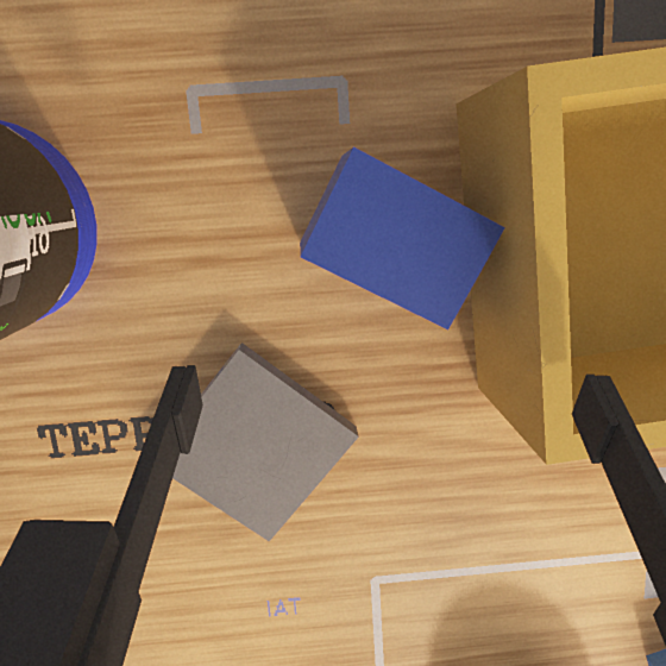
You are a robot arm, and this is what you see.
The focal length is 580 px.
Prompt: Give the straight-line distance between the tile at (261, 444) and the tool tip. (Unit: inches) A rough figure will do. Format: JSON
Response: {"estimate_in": 3}

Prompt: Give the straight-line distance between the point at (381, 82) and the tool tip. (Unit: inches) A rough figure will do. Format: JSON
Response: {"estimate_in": 4}

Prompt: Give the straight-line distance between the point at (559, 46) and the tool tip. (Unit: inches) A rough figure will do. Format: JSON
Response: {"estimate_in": 5}

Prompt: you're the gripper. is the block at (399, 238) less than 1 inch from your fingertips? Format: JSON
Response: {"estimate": false}

